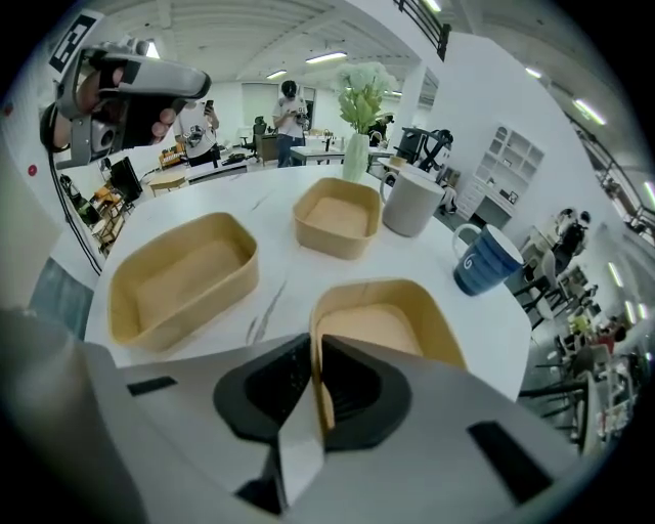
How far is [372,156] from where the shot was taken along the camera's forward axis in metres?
2.22

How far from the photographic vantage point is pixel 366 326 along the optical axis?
0.476ft

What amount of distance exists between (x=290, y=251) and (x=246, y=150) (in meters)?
4.86

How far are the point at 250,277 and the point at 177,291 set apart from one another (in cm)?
9.8

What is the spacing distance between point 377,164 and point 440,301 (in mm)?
3038

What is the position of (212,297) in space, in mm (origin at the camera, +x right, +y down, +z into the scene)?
(-90, 30, 115)

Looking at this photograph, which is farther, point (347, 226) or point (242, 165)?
point (242, 165)

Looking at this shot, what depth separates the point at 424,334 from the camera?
13.7cm

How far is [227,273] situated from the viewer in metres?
0.16

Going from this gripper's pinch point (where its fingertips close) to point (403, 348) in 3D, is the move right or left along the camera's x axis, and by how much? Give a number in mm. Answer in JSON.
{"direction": "right", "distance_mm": 94}

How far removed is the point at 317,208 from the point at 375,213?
10.1 centimetres

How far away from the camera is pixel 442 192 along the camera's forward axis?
0.628 ft

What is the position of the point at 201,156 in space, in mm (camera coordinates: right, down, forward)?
(-1308, -1183, 1269)

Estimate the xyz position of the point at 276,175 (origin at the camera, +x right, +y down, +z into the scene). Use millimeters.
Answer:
(-112, -233, 378)

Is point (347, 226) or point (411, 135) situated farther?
point (411, 135)

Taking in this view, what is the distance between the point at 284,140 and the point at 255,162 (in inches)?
85.92

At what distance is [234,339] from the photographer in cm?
12.3

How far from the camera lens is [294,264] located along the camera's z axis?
188mm

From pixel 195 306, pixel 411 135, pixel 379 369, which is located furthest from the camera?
pixel 411 135

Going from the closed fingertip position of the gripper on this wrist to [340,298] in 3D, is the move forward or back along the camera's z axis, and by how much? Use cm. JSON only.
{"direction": "forward", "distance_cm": 3.7}

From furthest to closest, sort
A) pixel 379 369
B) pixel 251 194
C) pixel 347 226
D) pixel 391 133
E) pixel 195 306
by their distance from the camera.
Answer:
pixel 391 133 → pixel 251 194 → pixel 347 226 → pixel 195 306 → pixel 379 369

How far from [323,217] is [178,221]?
0.27m

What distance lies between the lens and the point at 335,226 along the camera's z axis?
0.24m

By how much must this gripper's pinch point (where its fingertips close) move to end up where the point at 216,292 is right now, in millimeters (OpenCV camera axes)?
(-80, -27, 10)

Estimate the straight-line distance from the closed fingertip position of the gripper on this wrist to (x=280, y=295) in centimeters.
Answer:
6.4

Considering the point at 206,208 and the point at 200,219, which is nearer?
the point at 200,219

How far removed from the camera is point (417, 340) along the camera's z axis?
14.1 cm
